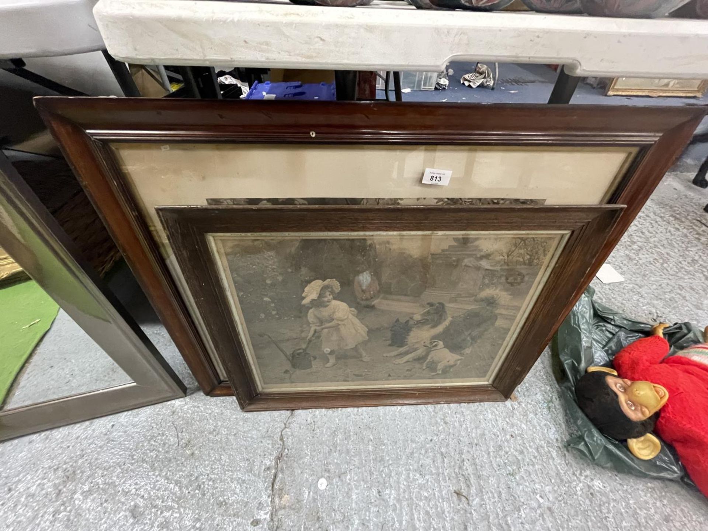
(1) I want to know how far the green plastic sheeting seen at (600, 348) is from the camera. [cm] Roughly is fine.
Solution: Maybe 86 cm.
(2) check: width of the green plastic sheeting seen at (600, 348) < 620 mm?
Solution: Yep
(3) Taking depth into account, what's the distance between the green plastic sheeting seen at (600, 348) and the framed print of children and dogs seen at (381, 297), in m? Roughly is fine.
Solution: They're about 0.53 m apart.
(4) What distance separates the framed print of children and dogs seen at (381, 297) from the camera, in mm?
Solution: Estimated at 638 mm.
